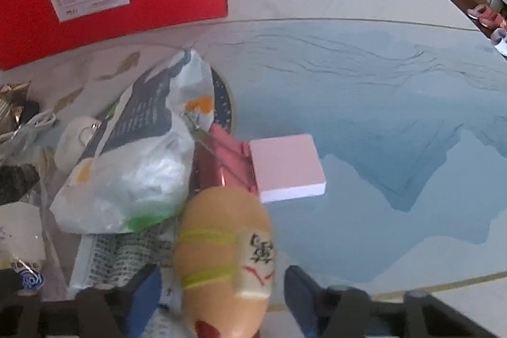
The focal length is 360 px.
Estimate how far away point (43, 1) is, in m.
0.299
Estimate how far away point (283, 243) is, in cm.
20.1
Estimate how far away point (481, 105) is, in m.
0.251
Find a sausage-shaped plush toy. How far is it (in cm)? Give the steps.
Pixel: (225, 247)
Edge pixels: (173, 266), (274, 267)
Span in pixels = √((274 − 173)² + (267 − 266)²) = 101 px
Physical span ≈ 4.0 cm
Distance = focal length × physical span / span in pixels = 360 × 4.0 / 101 = 14.3 cm
